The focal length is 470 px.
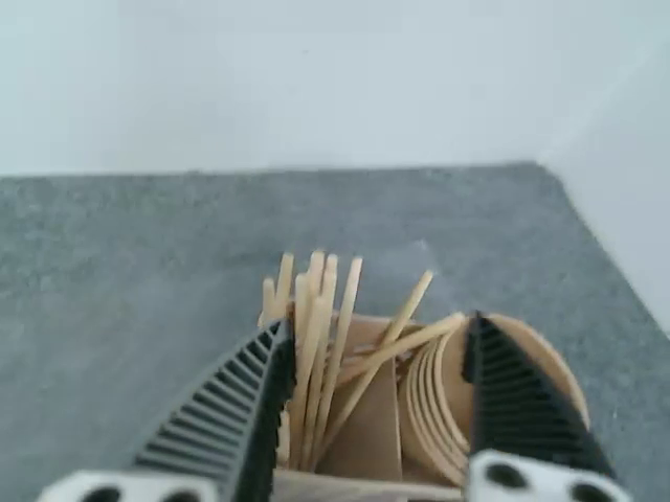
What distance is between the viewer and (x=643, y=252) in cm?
57.7

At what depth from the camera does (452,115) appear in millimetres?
495

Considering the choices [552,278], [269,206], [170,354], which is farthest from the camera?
[552,278]

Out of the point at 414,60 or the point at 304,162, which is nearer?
the point at 414,60

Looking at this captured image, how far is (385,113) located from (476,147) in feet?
0.534

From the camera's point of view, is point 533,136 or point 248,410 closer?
point 248,410

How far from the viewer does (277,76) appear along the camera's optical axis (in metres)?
0.375

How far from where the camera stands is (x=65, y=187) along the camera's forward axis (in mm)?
390

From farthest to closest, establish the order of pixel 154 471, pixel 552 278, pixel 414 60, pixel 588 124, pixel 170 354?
pixel 588 124 → pixel 552 278 → pixel 414 60 → pixel 170 354 → pixel 154 471

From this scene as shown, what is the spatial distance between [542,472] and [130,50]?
1.112 ft

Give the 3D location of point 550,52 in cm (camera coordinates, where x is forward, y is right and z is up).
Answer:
(46.8, 21.3, 19.7)

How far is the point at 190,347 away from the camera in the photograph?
0.351 metres

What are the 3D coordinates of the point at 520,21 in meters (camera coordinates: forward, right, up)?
(0.419, 0.165, 0.204)

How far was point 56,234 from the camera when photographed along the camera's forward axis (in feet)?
1.197

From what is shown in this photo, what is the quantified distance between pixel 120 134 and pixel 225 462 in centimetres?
34.8

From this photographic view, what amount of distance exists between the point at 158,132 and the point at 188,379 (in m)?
0.195

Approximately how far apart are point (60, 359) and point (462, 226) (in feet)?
1.355

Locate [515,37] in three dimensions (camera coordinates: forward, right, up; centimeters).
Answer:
(43.2, 16.6, 19.6)

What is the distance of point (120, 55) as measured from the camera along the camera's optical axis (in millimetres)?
317

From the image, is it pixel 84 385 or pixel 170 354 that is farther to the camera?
pixel 170 354

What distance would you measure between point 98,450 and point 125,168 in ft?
0.728

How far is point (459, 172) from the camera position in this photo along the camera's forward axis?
60.3 centimetres

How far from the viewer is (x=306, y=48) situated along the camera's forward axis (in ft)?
1.187
